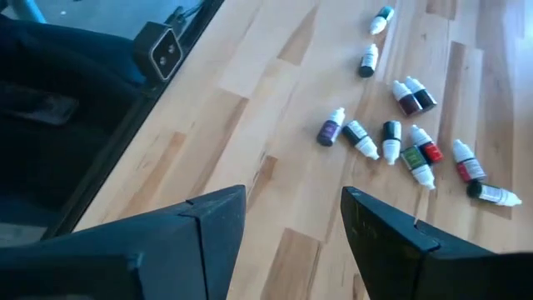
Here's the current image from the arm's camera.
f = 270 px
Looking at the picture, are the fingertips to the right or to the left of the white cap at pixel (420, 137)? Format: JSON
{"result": "left"}
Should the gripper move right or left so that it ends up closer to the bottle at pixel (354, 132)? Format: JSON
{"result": "right"}
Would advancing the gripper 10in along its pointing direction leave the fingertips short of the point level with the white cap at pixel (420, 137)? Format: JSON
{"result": false}
